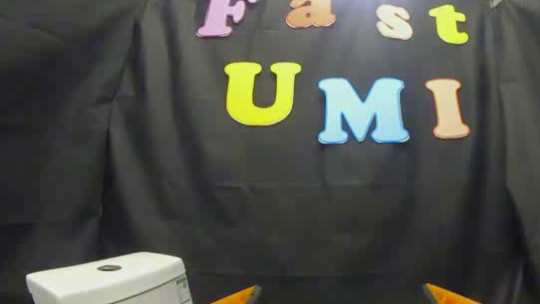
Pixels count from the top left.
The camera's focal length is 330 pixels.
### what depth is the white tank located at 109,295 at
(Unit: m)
I'd estimate 0.420 m.

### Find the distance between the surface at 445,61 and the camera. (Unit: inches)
It's 48.5 in away.

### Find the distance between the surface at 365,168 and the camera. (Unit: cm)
113.6 cm or so.

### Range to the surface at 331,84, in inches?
About 49.6 in from the camera.

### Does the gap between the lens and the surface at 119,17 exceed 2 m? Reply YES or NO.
NO

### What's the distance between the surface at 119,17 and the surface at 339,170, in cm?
Straight line: 133.8 cm.

